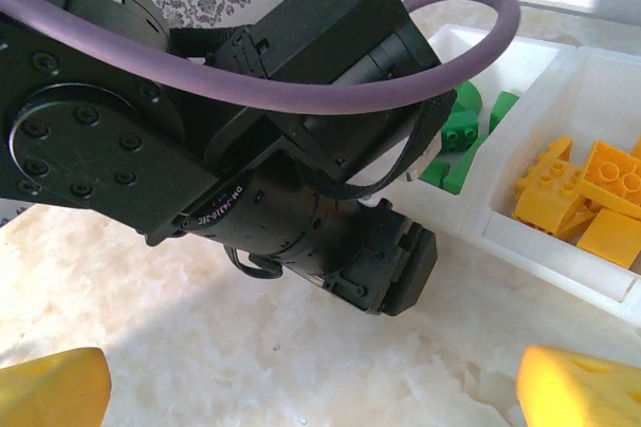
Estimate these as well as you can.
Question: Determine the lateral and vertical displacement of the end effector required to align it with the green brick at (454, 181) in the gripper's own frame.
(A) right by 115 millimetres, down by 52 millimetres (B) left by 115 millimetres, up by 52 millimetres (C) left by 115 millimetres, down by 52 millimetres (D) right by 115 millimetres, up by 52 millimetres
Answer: (A)

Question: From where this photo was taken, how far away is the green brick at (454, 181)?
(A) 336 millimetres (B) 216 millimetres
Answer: (A)

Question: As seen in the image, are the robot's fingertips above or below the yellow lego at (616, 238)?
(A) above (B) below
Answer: (B)

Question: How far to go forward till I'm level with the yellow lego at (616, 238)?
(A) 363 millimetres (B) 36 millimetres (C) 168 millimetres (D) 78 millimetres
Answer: (C)

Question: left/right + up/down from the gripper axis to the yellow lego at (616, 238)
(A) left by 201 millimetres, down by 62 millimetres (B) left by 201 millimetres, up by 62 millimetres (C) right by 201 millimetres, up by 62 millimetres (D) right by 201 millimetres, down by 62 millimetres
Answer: (D)

